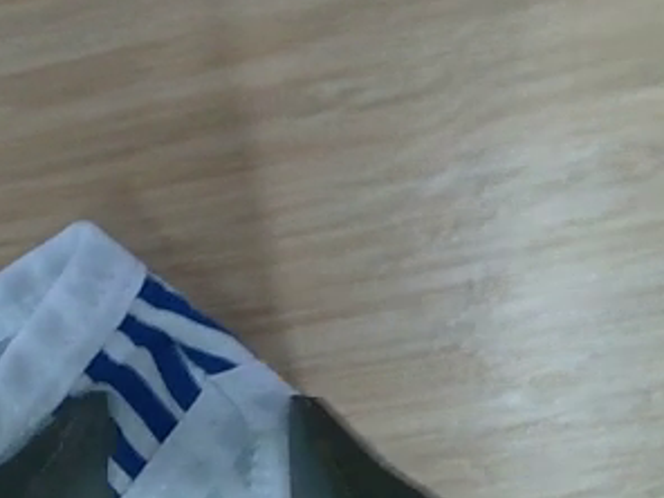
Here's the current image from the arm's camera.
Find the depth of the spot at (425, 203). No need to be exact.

Roughly 6 inches from the viewpoint.

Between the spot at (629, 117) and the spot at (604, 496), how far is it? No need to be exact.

It comes to 3 inches.

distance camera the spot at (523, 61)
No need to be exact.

It's roughly 6 inches from the lens.

